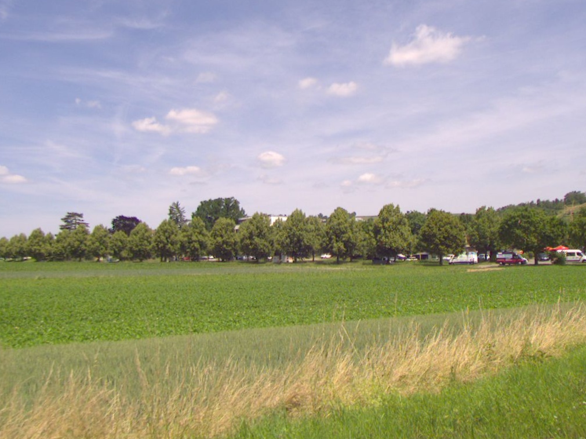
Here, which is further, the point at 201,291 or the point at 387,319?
the point at 201,291

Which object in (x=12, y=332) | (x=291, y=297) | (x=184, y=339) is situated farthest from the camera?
(x=291, y=297)

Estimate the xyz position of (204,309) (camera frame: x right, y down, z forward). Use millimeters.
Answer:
(-4127, 4049, 26768)

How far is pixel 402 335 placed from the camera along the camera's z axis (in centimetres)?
1471

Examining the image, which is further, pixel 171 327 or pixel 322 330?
pixel 171 327

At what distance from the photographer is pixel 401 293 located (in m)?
35.6

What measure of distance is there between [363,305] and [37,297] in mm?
19219

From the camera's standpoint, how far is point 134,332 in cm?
1830

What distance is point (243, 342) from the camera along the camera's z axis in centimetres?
1370

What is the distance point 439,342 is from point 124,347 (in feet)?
24.4

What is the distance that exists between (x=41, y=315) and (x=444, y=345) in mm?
18027

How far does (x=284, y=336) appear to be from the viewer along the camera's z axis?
1454cm

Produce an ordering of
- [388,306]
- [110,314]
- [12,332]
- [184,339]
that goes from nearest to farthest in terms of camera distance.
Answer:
[184,339], [12,332], [110,314], [388,306]

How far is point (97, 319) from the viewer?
22.1 metres

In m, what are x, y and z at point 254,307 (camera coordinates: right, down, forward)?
(-1.72, 3.81, 25.85)

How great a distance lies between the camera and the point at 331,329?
52.5 ft

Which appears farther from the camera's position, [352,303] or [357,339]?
[352,303]

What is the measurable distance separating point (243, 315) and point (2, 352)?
10998mm

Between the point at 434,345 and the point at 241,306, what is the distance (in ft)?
56.9

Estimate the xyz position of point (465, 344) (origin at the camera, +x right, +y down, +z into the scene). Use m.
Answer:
(3.92, 2.74, 12.91)

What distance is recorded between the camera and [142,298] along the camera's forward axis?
32360 millimetres

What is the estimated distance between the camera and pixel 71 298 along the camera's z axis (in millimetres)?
32824

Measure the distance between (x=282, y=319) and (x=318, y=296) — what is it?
1271 centimetres
